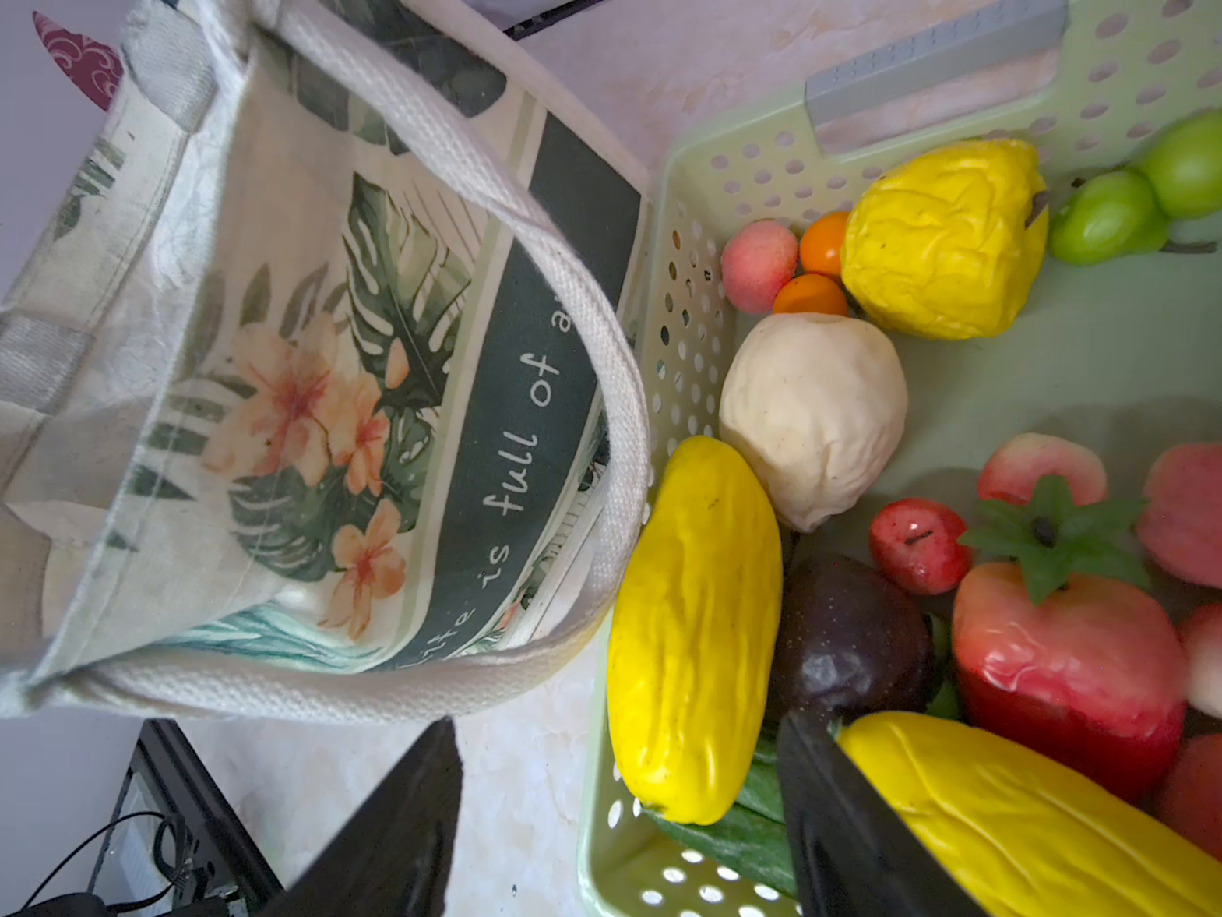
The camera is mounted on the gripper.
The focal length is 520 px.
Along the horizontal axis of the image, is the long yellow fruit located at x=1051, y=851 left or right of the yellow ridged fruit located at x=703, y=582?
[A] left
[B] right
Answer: B
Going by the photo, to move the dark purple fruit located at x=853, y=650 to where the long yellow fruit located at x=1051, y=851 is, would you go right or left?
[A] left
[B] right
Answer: B
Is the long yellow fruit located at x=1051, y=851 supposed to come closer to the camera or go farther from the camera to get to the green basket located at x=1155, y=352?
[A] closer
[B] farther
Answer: B
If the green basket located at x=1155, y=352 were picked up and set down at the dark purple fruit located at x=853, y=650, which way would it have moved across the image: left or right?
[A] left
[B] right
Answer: A
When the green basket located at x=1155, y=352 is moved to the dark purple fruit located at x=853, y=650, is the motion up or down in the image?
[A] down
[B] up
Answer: A
